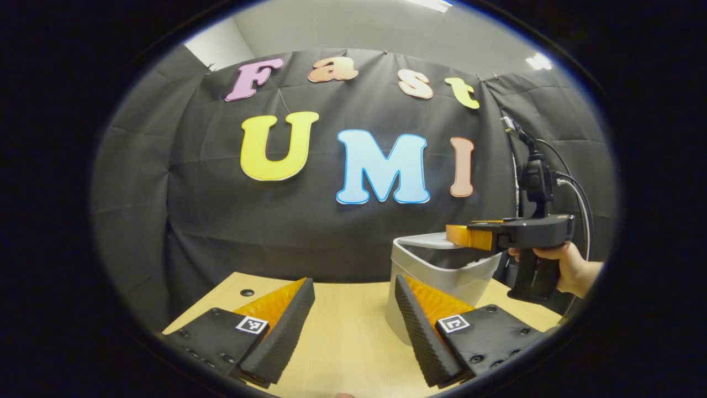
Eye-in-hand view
The surface at 286,235 is at a depth of 69 centimeters.
Straight-line distance, the surface at 283,121 to the surface at 244,190: 39 centimeters.
Looking through the camera, the surface at 375,296 is about 60 centimeters away.
Between the surface at 375,296 and the surface at 277,246, the distance is 46 centimeters.
The camera sees the surface at 283,121 at a depth of 68 centimeters.
